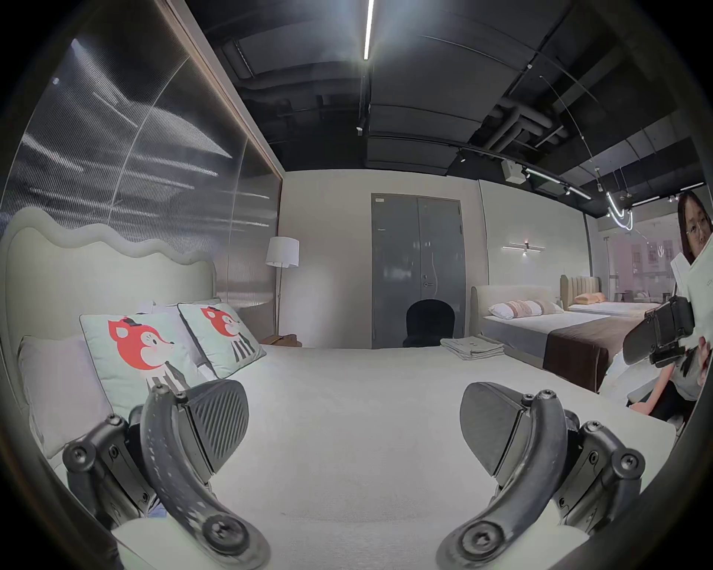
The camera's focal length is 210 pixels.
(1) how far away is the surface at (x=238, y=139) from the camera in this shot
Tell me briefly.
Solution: The camera is 5.2 feet from the surface at (x=238, y=139).
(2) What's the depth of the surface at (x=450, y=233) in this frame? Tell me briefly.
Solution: Approximately 9.8 feet.
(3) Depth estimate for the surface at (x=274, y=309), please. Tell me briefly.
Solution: Around 9.2 feet.
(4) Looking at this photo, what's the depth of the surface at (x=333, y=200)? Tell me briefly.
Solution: Maybe 9.7 feet.
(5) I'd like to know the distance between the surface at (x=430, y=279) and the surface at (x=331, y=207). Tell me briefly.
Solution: My estimate is 5.9 feet.
